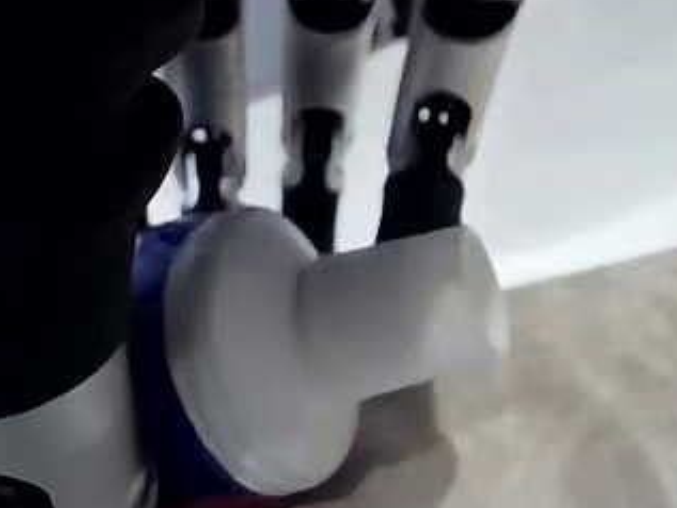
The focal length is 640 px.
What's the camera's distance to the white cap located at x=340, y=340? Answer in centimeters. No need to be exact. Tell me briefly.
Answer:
9 cm, roughly.
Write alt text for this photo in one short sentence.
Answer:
Black and grey robotic fingers beside a white and blue object with a stubby cylindrical end.
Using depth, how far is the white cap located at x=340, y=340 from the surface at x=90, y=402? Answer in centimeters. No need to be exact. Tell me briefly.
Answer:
~3 cm
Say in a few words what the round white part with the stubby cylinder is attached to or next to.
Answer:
next to a dark blue part
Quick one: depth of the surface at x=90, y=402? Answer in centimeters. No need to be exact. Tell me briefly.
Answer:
It's 7 cm away.
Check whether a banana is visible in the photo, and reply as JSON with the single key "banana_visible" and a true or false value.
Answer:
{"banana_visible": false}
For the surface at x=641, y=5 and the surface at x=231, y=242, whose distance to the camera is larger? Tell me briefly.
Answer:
The surface at x=641, y=5 is further away.
